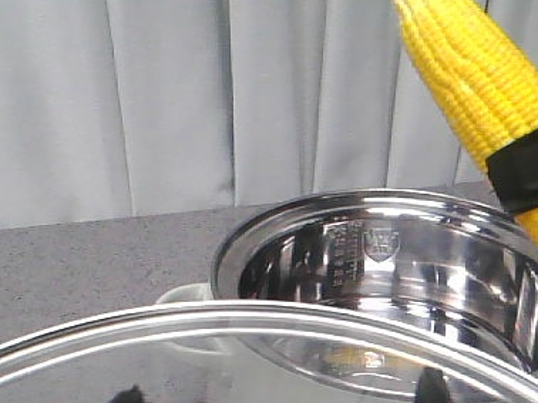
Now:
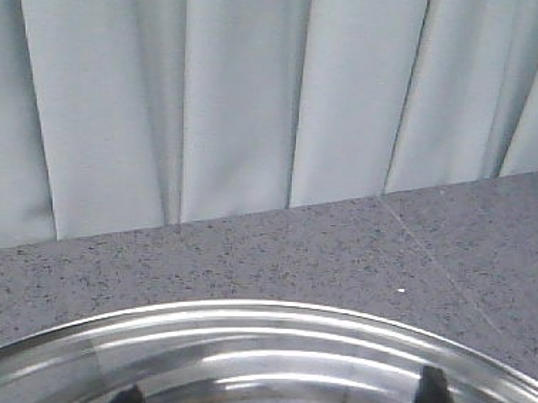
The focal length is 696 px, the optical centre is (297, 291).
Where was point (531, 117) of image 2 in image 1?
out of view
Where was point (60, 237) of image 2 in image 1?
[236, 205]
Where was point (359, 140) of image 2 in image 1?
[434, 141]
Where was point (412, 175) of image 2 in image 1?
[474, 170]
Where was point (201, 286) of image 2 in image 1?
hidden
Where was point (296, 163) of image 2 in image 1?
[391, 157]
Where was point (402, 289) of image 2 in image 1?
hidden
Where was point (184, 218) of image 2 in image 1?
[314, 194]
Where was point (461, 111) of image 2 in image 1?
hidden
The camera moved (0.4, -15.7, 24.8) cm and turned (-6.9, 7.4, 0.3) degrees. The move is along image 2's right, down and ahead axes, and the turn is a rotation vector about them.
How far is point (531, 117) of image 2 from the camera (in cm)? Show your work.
Same point in image 1: out of view, so can't triangulate
Depth by eye: about 64.1 cm
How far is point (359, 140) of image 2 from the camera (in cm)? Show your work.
Same point in image 1: (434, 141)
Lens distortion: small
Without the rotation = (434, 141) rotated by (6.9, -7.4, -0.3) degrees = (344, 53)
Shift in y = 53 - 140 = -87 px
Pixels from centre = 53 - 291 = -238 px
Depth = (focal length * move down - pixels from centre * move ahead) / shift = (696 * (-15.7) - (-238) * 24.8) / (-87) = (-10927.2 - (-5902.4)) / (-87) = -5024.8 / (-87) = 57.8 cm
